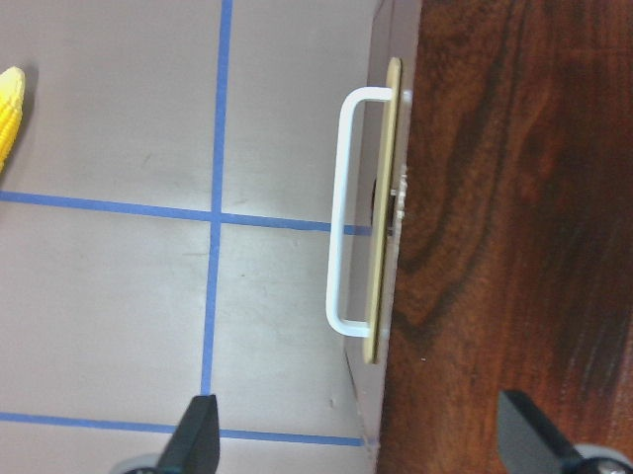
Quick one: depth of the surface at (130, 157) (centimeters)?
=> 45.4 cm.
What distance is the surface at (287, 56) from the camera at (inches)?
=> 17.5 in.
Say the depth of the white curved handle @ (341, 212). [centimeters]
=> 31.1 cm.
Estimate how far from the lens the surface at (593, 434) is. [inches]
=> 11.4 in.
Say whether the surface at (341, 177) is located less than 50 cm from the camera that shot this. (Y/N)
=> Y.
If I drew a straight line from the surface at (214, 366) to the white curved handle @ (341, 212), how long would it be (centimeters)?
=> 27.2 cm.
